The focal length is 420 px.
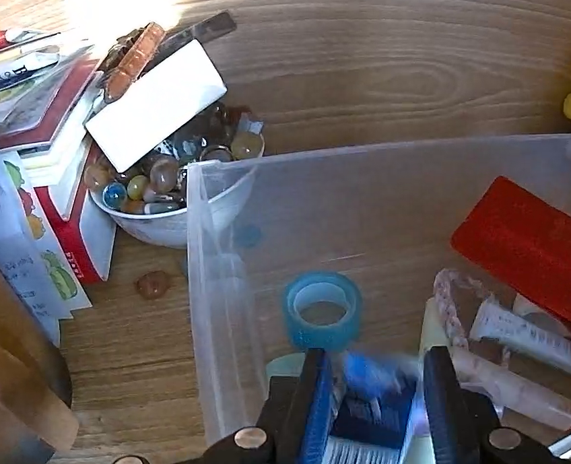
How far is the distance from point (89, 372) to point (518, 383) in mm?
212

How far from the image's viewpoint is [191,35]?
197mm

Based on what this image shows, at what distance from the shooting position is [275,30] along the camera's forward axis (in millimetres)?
252

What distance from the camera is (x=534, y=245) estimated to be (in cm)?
16.7

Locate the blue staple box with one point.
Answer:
(371, 430)

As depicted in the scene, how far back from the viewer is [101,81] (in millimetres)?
212

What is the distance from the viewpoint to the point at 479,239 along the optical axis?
0.176m

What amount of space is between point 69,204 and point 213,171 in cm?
8.7

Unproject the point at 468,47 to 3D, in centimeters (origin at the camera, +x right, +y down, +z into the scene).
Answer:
(13.4, -14.6, 27.5)

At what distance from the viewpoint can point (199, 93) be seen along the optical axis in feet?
0.659

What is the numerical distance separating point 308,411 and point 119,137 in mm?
171

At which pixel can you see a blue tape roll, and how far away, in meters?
[322,306], 0.202 meters

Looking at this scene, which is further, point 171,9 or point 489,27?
point 489,27

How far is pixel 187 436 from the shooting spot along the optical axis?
0.170 meters

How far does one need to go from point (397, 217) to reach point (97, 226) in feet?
0.570

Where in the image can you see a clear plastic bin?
(219, 306)

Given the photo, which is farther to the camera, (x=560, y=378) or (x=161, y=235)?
(x=161, y=235)

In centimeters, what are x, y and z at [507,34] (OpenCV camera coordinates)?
(16.6, -16.3, 26.7)

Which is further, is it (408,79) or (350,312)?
(408,79)

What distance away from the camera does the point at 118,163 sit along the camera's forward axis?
0.678ft
